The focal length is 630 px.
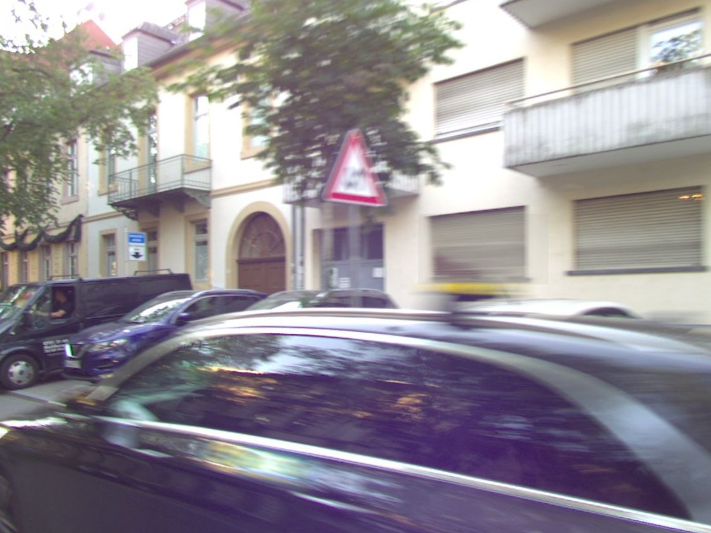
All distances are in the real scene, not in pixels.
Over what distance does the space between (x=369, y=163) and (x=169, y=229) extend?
14.8m

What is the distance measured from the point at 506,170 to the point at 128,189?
1323 cm

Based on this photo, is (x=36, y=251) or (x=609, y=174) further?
(x=36, y=251)

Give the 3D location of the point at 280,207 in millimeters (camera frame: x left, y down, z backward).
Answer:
(1958, -1492, -16556)

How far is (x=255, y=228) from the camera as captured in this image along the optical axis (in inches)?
739

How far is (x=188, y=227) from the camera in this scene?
768 inches

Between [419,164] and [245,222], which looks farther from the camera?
[245,222]

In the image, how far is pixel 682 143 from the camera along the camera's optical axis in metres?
9.23

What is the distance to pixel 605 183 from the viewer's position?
10937 mm

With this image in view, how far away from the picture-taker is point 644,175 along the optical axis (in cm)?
1050

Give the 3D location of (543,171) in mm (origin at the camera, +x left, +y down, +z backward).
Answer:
(-3274, -1601, -11103)

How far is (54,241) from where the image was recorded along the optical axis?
25.4 m

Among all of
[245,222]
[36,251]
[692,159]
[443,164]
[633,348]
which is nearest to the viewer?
[633,348]

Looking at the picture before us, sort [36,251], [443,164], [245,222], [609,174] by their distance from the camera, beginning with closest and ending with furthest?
[443,164] → [609,174] → [245,222] → [36,251]

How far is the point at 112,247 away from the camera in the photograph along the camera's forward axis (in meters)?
22.7

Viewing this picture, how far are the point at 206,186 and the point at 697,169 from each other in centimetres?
1319

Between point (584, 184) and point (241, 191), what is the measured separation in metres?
9.66

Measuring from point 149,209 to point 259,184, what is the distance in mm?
5316

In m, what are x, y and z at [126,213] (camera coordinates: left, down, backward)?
(7.71, -1.73, -21.37)

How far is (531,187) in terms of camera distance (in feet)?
38.8

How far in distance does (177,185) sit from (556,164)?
1292 centimetres

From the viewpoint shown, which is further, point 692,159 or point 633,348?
point 692,159

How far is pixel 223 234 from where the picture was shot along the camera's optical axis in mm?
18123
